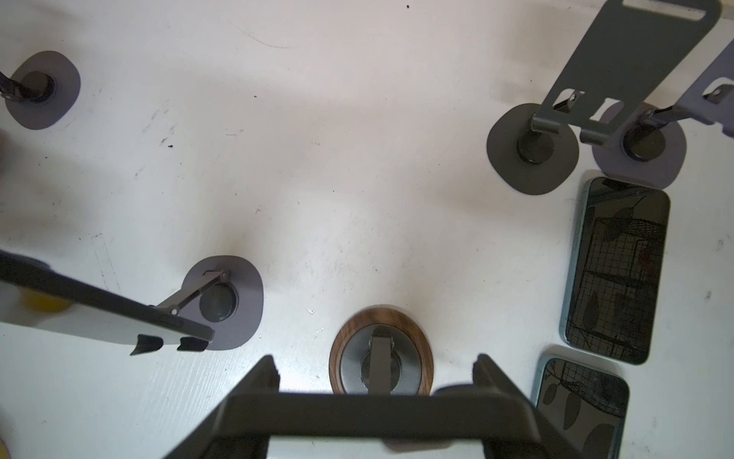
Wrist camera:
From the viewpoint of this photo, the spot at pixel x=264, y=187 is 10.2 in away.
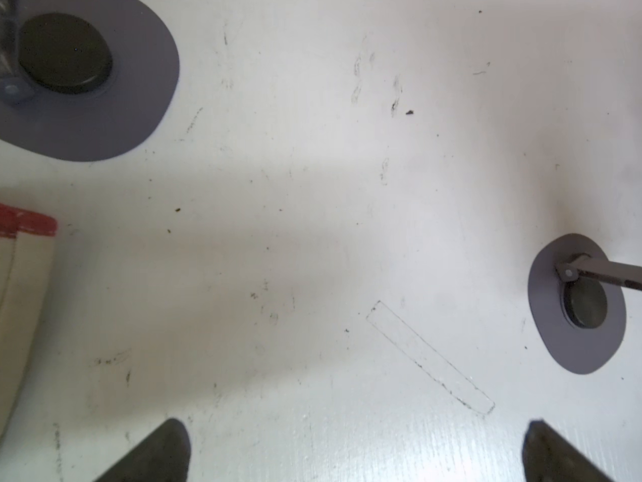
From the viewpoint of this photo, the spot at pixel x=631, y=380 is 8.3 in away.
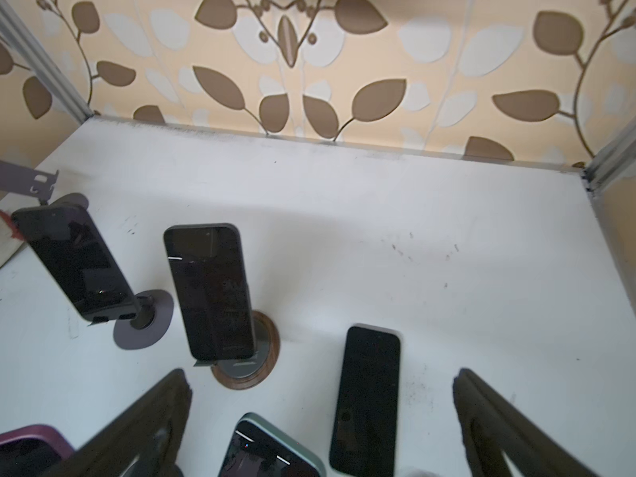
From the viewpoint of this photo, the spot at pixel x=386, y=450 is 11.6 in away.
